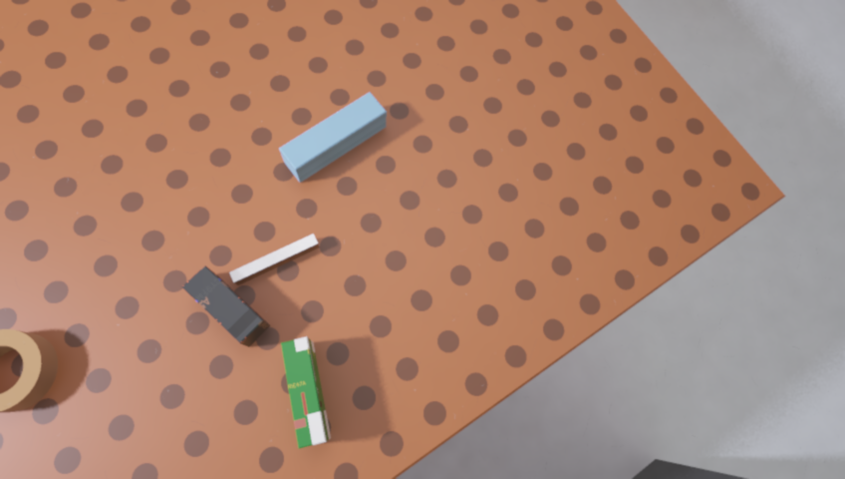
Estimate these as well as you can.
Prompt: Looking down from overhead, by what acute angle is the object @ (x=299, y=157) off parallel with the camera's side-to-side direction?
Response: 38°

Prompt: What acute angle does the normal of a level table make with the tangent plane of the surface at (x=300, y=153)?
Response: 90°

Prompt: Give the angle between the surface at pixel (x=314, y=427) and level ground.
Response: 0°

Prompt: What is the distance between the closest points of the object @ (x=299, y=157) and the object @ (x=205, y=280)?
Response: 95 mm

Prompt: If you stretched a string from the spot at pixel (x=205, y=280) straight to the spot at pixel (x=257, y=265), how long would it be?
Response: 37 mm

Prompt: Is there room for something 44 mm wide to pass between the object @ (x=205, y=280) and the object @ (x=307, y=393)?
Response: No

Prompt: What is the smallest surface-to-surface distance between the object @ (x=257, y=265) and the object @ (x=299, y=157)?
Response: 49 mm

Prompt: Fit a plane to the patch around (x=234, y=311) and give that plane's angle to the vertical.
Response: 90°

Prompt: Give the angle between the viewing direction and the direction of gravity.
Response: 18°

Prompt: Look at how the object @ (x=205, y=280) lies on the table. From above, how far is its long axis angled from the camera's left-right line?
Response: 41°

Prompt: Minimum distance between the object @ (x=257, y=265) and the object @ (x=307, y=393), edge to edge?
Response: 60 mm

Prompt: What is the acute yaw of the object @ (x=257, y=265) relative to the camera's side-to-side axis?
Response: 28°

